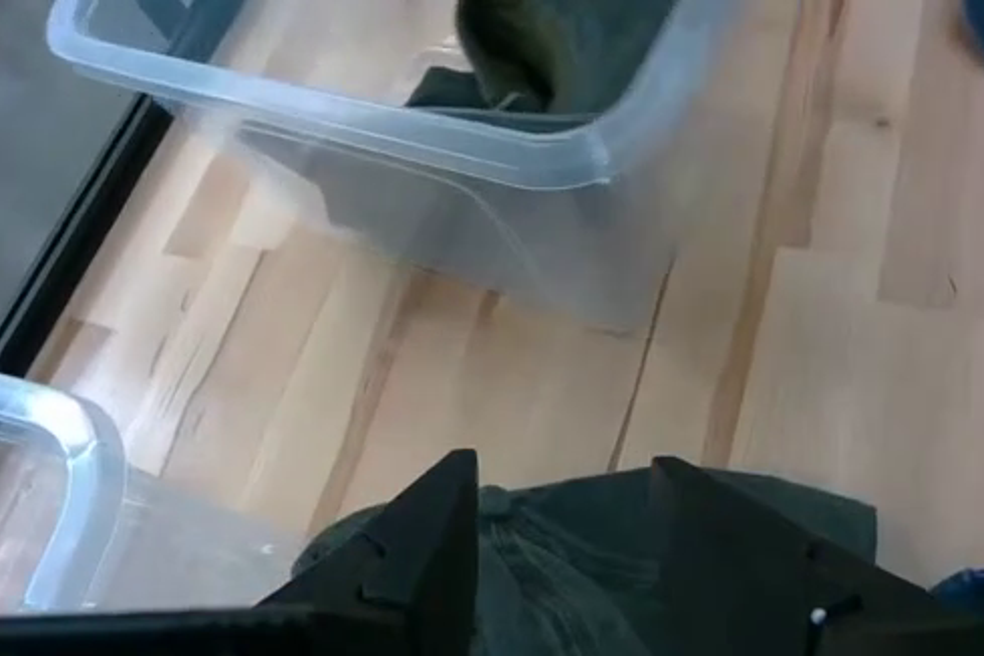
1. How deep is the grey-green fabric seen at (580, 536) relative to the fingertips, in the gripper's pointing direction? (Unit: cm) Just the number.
12.3
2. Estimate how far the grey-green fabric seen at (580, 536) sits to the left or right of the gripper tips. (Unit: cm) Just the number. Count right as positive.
1.6
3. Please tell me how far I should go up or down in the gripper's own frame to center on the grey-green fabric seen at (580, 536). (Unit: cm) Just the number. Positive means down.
9.5
